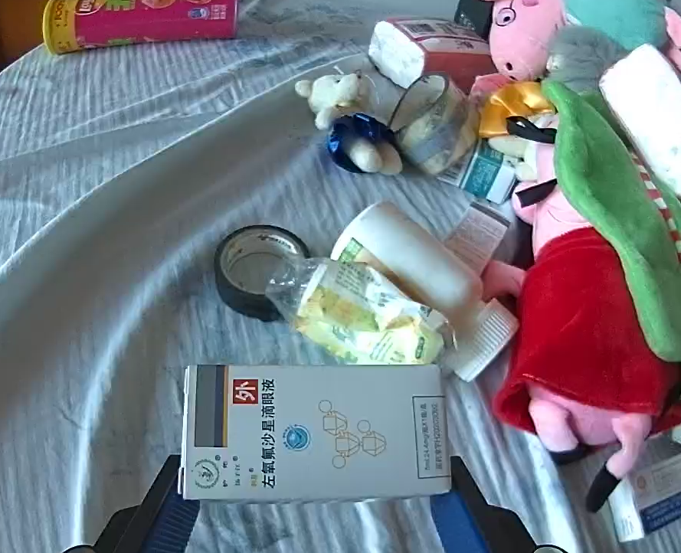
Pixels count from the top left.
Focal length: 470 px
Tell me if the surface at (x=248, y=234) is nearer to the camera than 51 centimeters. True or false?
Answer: true
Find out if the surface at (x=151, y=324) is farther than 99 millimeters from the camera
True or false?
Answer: true
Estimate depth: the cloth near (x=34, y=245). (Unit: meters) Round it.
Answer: 0.24
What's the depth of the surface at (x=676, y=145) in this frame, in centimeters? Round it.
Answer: 22
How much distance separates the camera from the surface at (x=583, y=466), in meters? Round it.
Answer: 0.24
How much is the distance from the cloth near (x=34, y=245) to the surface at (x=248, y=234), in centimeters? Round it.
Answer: 13
